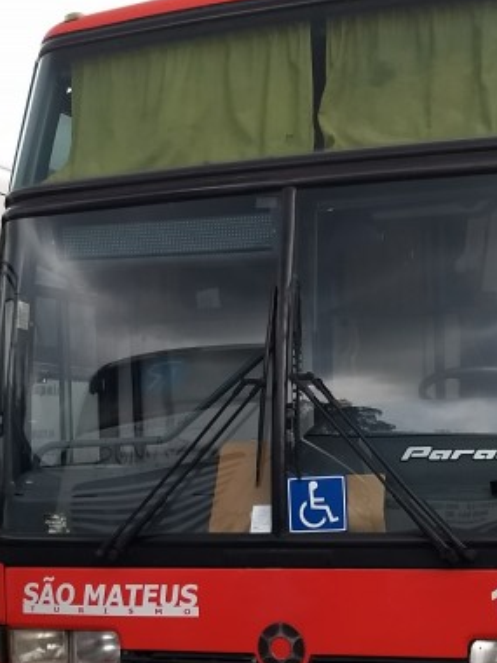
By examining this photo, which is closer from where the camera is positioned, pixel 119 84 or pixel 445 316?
pixel 445 316

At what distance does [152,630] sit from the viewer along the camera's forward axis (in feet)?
14.0

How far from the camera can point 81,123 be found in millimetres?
4918

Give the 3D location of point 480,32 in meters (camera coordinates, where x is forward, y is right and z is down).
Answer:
(4.44, 0.84, -1.07)

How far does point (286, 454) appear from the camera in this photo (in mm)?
4137

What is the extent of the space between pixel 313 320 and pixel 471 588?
3.51 feet

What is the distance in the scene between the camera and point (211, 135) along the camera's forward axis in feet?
15.1

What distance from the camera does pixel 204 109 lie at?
4.68 metres

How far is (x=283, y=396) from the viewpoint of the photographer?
417 cm

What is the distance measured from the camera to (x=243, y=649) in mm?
4143

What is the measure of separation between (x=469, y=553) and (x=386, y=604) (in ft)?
1.12

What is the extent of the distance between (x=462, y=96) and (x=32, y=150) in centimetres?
171

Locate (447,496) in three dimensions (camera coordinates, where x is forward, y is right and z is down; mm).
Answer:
(3952, 654, 542)

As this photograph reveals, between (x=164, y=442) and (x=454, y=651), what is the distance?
1250 millimetres

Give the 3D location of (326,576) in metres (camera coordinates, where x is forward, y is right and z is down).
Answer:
(4.04, 0.26, 0.82)

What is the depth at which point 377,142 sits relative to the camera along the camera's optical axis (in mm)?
4356

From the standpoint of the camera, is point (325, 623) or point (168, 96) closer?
point (325, 623)

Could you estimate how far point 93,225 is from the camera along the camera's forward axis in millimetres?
4671

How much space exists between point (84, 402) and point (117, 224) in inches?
26.7

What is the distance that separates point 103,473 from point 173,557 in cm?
43
